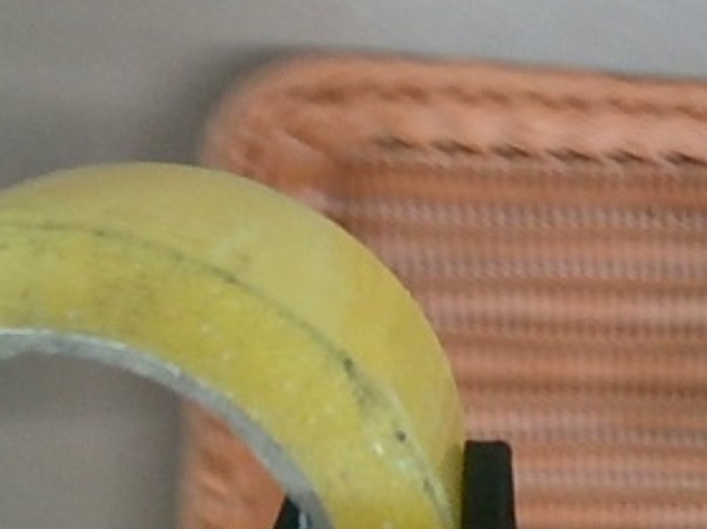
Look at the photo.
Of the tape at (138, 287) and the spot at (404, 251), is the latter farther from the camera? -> Yes
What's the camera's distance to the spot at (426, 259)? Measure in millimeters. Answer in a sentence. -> The distance from the camera to the spot at (426, 259) is 349 mm.
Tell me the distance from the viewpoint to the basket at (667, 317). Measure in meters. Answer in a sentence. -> Seen from the camera, the basket at (667, 317) lies at a depth of 0.363 m.
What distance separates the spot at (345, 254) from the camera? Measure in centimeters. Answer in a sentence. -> Relative to the camera, the spot at (345, 254) sits at a depth of 15.0 cm.
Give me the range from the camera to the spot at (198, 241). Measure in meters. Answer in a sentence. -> The distance between the lens and the spot at (198, 241) is 0.124 m.
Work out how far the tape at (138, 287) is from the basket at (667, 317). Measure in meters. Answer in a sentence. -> As the crow flies, the tape at (138, 287) to the basket at (667, 317) is 0.283 m.
